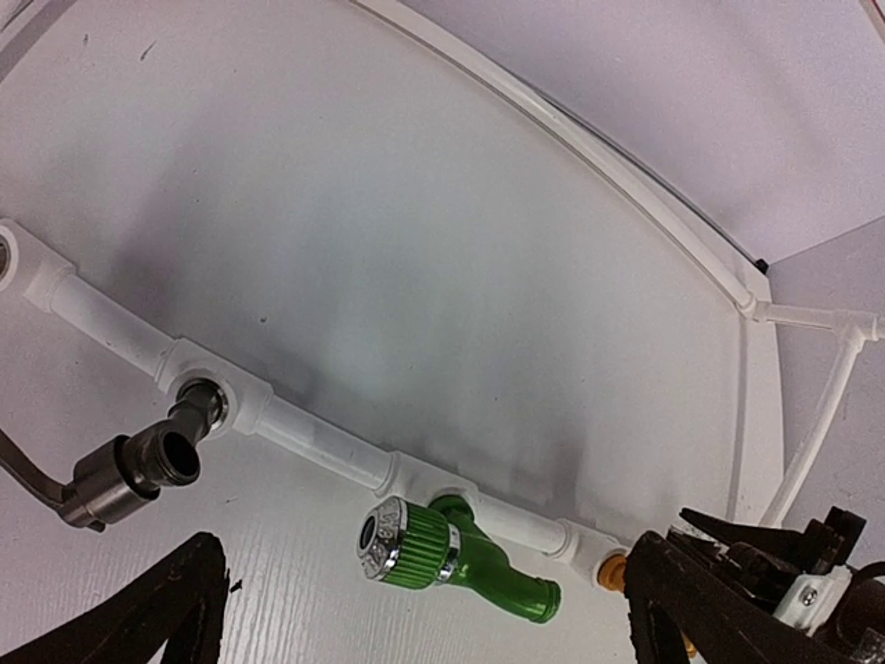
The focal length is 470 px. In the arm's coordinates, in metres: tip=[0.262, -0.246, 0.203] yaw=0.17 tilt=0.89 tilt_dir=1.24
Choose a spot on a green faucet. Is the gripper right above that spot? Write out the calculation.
Green faucet: at (412, 547)
Going straight down, the gripper lands at: (263, 495)
Gap right in the picture ≈ 0.036 m
Gap up in the picture ≈ -0.011 m
Picture right, in the arm's axes = (cos(yaw), sin(yaw)) = (cos(0.17), sin(0.17)) = (0.986, 0.169)
Picture up, in the arm's axes = (-sin(yaw), cos(yaw)) = (-0.169, 0.986)
Move = gap right × picture right + gap up × picture up = 0.036 × (0.986, 0.169) + (-0.011) × (-0.169, 0.986) = (0.037, -0.005) m
Target = tip + move = (0.262, -0.246) + (0.037, -0.005) = (0.299, -0.251) m
Distance to move = √(0.037² + (-0.005)²) = 0.037 m
Lined up (within 0.02 m)? 0.037 ≥ 0.02, so no
